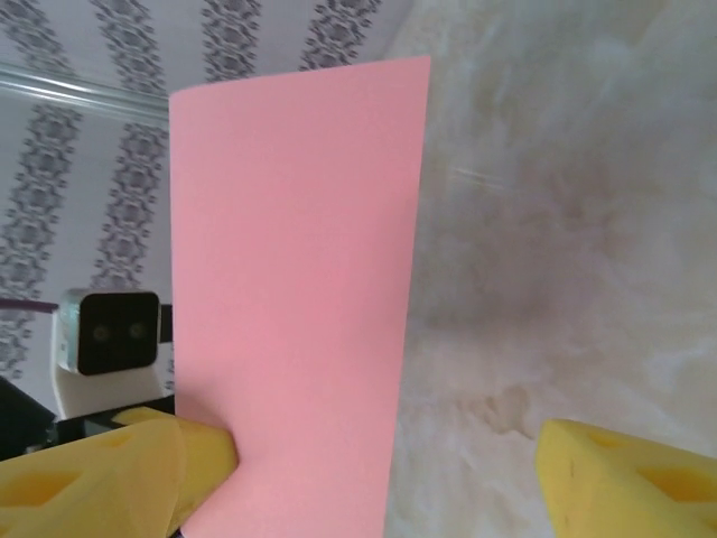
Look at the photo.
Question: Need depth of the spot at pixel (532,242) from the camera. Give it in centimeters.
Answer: 23.9

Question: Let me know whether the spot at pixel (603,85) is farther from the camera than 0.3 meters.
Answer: No

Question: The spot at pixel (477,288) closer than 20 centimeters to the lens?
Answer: No

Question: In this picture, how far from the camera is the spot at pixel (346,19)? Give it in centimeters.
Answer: 52.9

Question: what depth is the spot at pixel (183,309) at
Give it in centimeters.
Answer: 15.3

